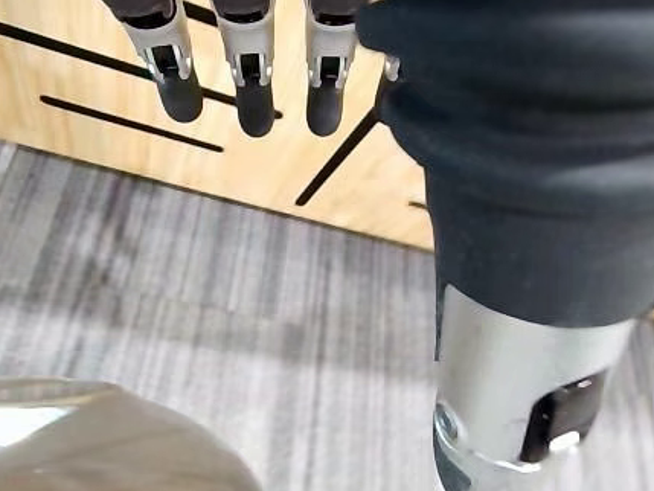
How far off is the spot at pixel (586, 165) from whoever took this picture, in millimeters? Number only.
65
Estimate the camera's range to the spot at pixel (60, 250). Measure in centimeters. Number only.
69.8
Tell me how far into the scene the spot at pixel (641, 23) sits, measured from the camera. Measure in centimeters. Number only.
5.1
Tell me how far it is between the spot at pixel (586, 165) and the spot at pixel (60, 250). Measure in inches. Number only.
30.6
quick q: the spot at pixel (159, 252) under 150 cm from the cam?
Yes
